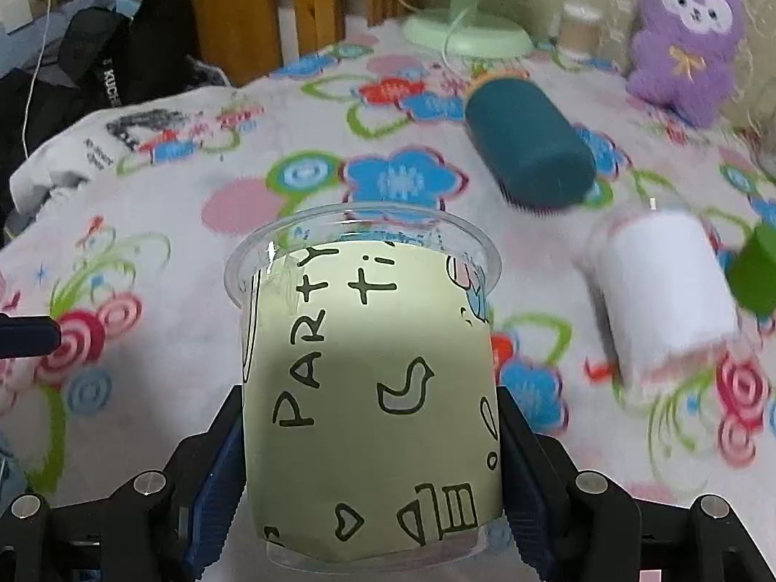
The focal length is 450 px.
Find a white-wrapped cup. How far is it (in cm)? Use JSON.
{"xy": [366, 360], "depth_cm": 8.1}
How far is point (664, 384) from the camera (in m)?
0.191
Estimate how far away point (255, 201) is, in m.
0.285
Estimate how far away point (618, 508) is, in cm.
6.3
